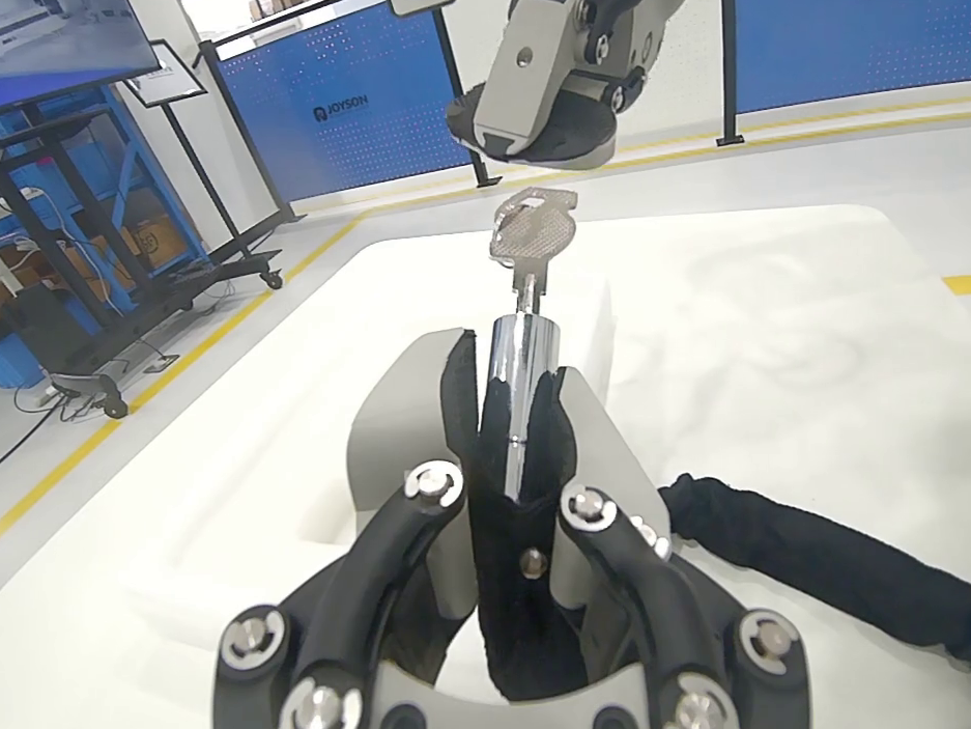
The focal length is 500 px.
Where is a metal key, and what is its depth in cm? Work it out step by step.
Location: (532, 225)
Endpoints: (490, 242), (559, 253)
Size in pixels = √((559 - 490)² + (253 - 242)²) = 70 px
Real size ≈ 1.8 cm
Distance = focal length × real size / size in pixels = 500 × 1.8 / 70 = 12.9 cm
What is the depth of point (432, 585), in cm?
8.9
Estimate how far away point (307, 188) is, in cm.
351.9
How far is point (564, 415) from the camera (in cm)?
10.9
